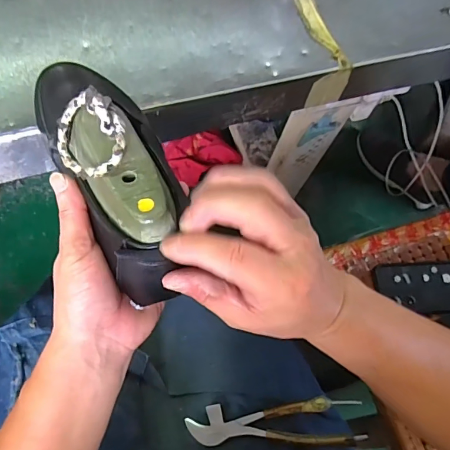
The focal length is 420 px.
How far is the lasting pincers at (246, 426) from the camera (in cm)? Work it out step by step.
Edges: (191, 434), (368, 436)
Physical size ≈ 20.7 cm
Apparent size = √((368 - 191)² + (436 - 434)²) = 177 px
Depth = focal length · physical size / apparent size = 420 · 20.7 / 177 = 49.1 cm
